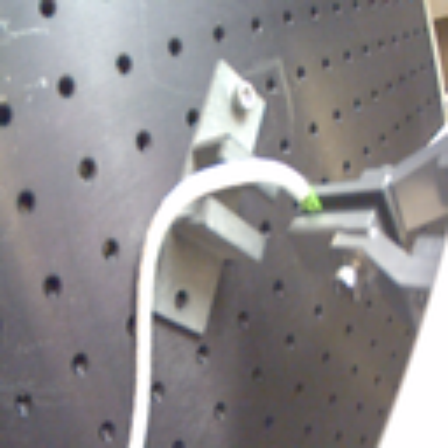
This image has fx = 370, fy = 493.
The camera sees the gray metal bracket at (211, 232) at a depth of 135 millimeters.
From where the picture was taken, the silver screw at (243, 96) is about 165 millimeters away.
